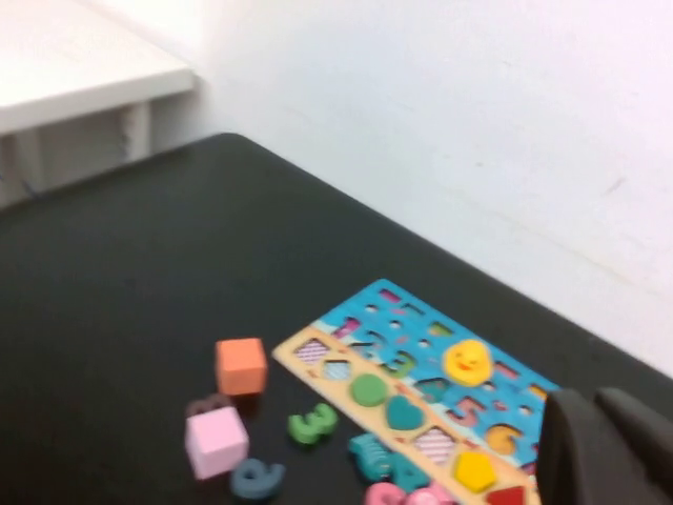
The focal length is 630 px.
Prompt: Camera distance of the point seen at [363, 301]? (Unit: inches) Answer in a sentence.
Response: The point seen at [363, 301] lies at roughly 27.9 in from the camera.

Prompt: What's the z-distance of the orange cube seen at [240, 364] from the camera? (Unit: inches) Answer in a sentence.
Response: The depth of the orange cube seen at [240, 364] is 22.3 in.

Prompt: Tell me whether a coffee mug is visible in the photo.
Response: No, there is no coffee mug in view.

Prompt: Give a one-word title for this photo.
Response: Playtime

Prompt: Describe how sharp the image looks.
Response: Slightly blurry and soft.

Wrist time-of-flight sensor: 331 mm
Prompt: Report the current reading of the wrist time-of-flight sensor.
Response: 331 mm

